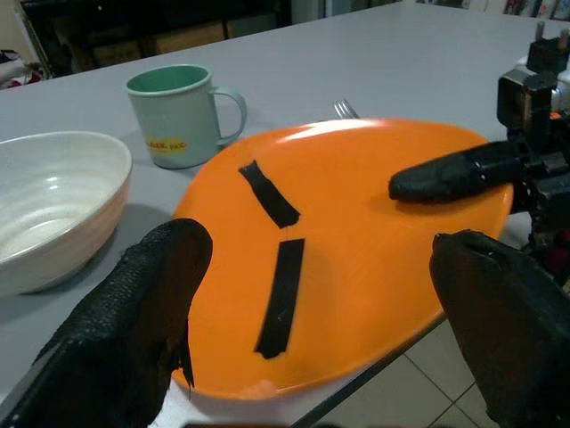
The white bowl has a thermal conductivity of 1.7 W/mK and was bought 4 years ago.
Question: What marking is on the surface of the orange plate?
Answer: two black strips

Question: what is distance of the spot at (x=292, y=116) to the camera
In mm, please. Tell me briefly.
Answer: About 431 millimetres from the camera.

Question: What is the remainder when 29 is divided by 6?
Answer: 5

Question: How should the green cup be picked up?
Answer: Grip it by its handle or around its body and keep it upright.

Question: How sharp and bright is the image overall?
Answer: slightly soft, with dim indoor lighting

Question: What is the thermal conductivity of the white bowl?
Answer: 1.7 W/mK

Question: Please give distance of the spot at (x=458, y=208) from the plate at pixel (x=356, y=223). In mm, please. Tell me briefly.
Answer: It comes to 62 millimetres.

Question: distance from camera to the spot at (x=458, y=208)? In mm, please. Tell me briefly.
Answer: Approximately 208 millimetres.

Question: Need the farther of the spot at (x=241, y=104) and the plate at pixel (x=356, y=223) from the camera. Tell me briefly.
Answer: That would be the spot at (x=241, y=104).

